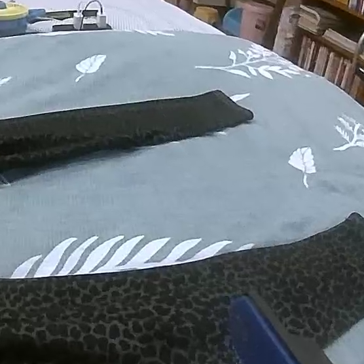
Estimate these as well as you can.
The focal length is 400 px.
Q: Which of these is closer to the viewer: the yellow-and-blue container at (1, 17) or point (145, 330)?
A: point (145, 330)
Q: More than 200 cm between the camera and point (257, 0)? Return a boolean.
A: True
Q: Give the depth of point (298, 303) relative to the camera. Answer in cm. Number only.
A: 34.5
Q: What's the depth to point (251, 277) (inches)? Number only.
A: 14.5
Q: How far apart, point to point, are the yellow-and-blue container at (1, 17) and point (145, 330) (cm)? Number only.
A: 131.5
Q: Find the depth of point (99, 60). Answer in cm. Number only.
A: 72.6
